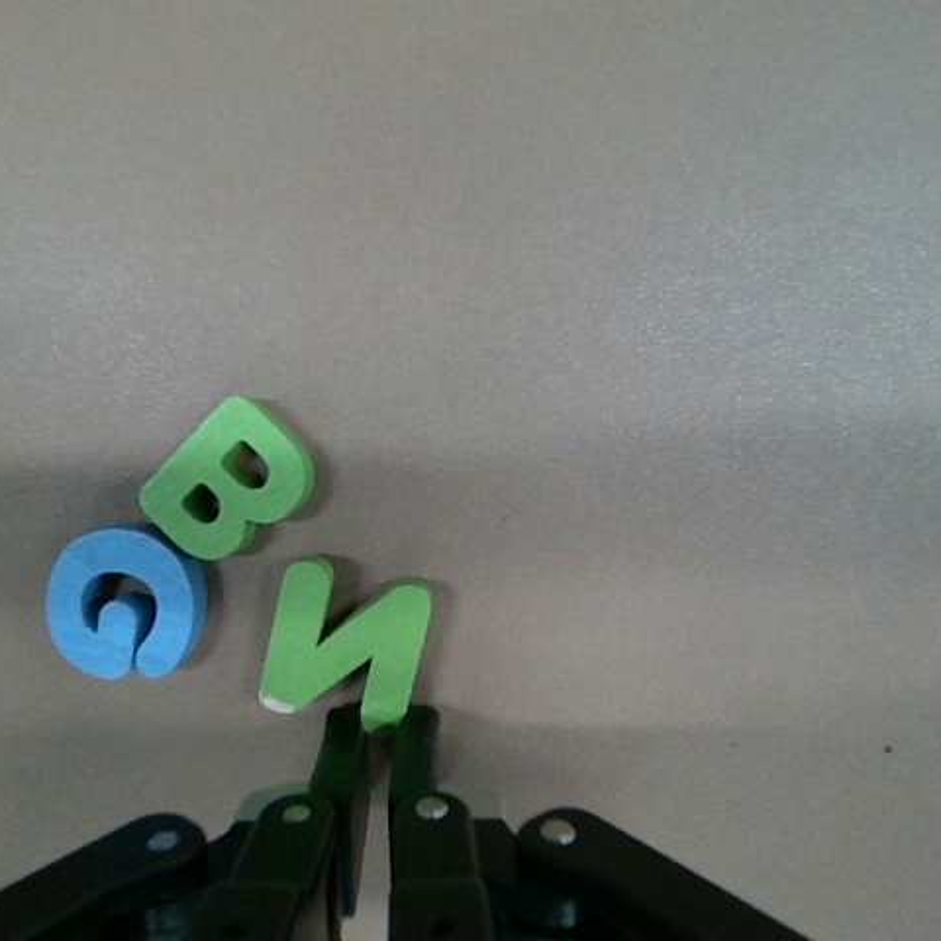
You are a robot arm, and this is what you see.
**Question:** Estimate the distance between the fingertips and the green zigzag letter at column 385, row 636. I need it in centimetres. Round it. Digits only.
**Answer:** 3

